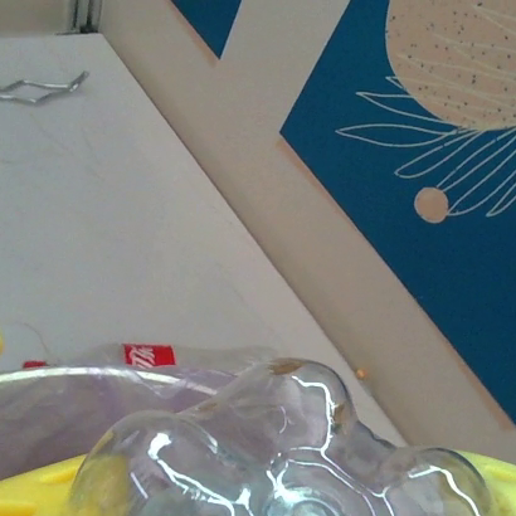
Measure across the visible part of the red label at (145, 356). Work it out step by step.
True size ≈ 4.5 cm
Endpoints: (123, 356), (174, 356)
Size in the image = 174 - 123 = 51 px
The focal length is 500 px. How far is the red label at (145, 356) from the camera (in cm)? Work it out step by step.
Depth = focal length · true size / size in the image = 500 · 4.5 / 51 = 44.1 cm
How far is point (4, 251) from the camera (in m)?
0.504
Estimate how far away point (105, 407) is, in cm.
19.5
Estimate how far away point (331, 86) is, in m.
0.500
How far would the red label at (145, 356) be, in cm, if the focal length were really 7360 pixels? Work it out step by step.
Depth = focal length · true size / size in the image = 7360 · 4.5 / 51 = 649.4 cm
